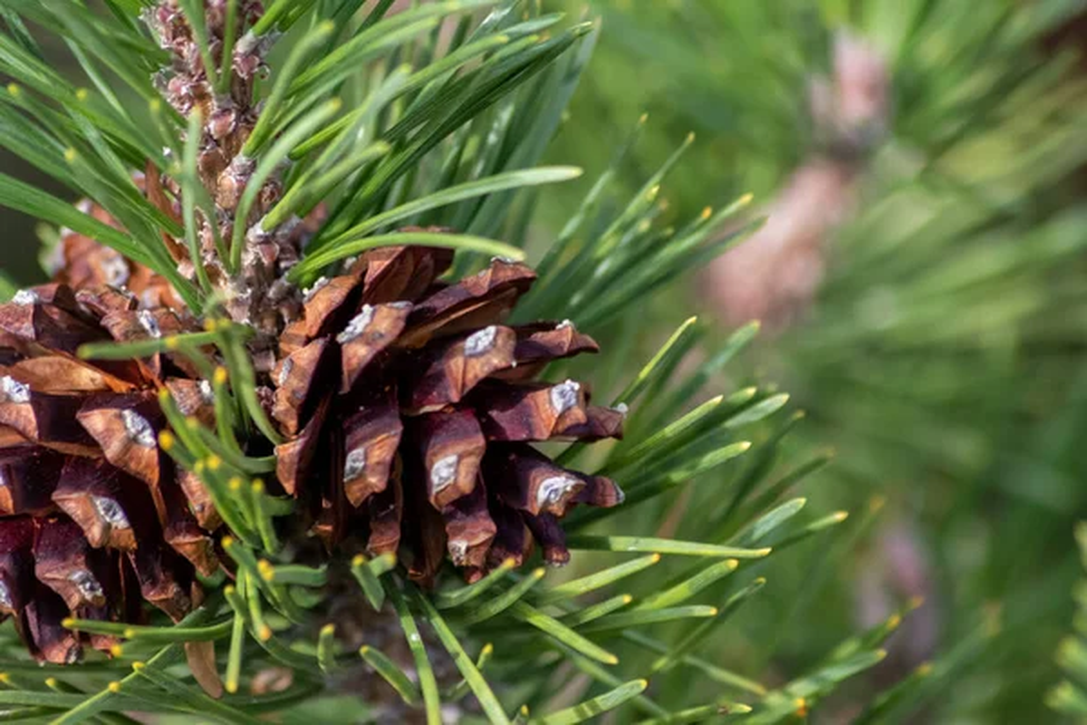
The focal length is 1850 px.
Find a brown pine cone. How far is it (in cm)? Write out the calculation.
Position in the image: (432, 414)
Endpoints: (305, 305), (566, 551)
Size in pixels = sqrt((566 - 305)**2 + (551 - 305)**2) = 359 px
Actual size ~ 4.5 cm
Distance = focal length * actual size / size in pixels = 1850 * 4.5 / 359 = 23.2 cm
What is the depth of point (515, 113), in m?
0.27
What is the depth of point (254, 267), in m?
0.24
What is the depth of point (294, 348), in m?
0.23
